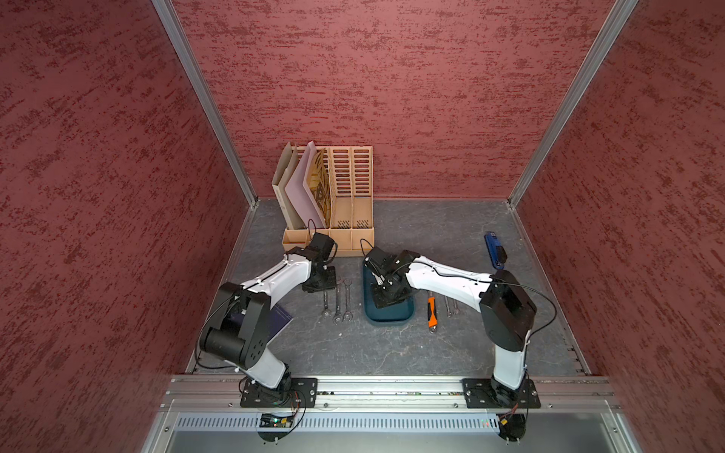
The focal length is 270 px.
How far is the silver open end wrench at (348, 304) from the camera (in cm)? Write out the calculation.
Endpoints: (348, 287), (348, 321)
True size ≈ 11.2 cm
Apparent size = 321 − 287 = 34 px
Depth = focal length × true size ÷ apparent size = 270 × 11.2 ÷ 34 = 88.9 cm
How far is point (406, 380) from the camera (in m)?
0.79
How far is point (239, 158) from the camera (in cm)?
109.7
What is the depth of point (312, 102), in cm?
91.8
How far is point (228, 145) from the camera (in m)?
1.03
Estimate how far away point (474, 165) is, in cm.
112.6
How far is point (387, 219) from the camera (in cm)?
116.7
